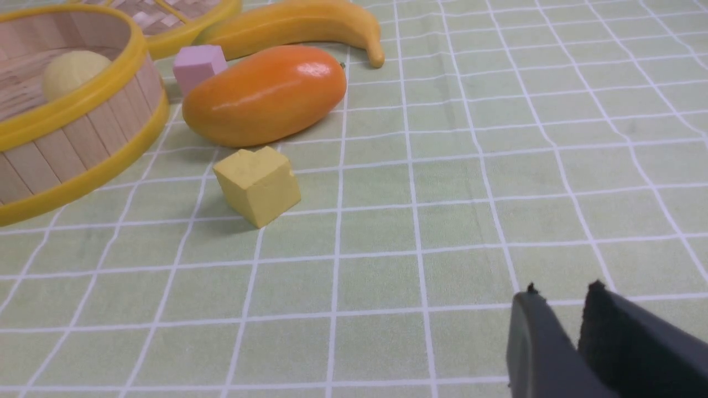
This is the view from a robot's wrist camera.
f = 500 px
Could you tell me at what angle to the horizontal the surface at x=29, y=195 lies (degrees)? 85 degrees.
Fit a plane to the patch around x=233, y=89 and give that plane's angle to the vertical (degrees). 61 degrees.
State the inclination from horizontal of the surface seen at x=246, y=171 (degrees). 2 degrees.
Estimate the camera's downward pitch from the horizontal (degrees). 43 degrees.
